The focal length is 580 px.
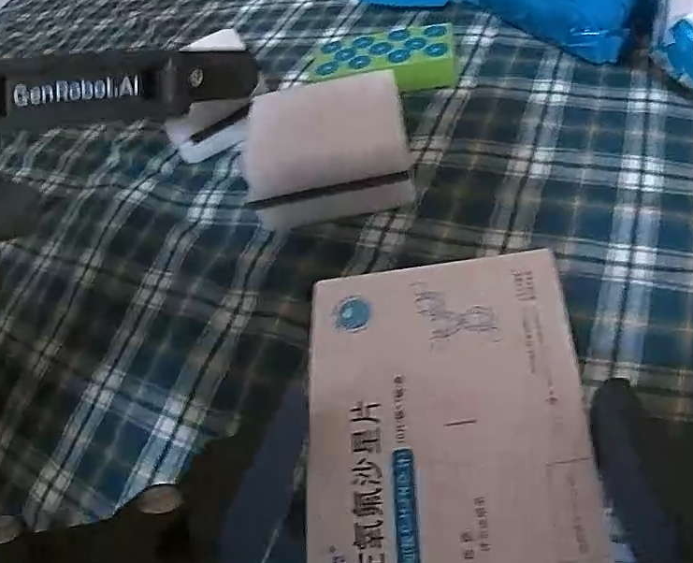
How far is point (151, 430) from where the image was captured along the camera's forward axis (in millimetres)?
166

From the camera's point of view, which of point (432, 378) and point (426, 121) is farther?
point (426, 121)

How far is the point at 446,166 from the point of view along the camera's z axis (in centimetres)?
19.4

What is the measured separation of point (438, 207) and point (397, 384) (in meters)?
0.078

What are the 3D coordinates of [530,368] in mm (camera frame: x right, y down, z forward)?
(39, 19, 117)

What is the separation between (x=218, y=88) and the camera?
18.8cm

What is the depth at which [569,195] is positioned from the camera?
0.172m

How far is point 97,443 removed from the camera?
0.554 feet

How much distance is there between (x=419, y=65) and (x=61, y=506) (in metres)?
0.206

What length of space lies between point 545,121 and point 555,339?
10.6 cm

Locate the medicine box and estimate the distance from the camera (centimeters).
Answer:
[458, 466], 10.8 centimeters

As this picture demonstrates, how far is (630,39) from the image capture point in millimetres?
199

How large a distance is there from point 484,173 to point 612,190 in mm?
43

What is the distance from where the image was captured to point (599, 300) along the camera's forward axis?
0.148 metres

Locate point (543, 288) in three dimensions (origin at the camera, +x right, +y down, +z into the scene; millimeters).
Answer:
(46, 2, 129)

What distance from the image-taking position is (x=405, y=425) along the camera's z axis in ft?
0.385

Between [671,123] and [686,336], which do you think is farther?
[671,123]

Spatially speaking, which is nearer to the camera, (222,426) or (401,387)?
(401,387)
